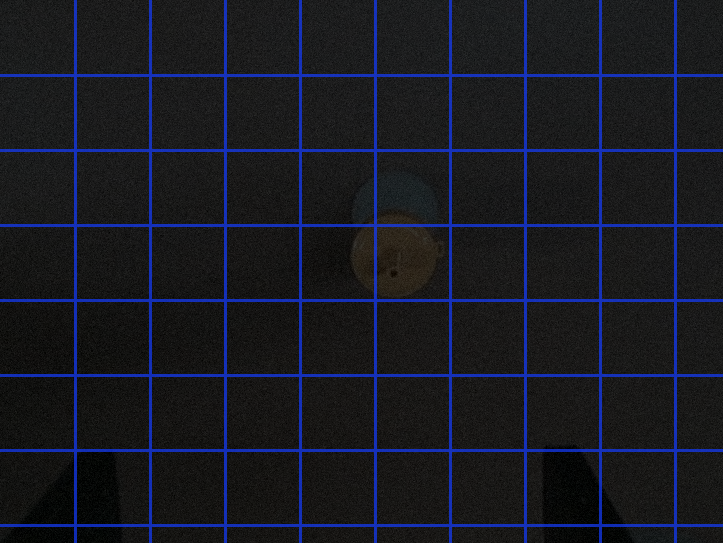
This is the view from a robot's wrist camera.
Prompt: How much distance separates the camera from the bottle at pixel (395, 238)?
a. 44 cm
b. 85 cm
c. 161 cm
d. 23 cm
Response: a

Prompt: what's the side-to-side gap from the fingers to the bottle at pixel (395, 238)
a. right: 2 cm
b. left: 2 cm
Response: a

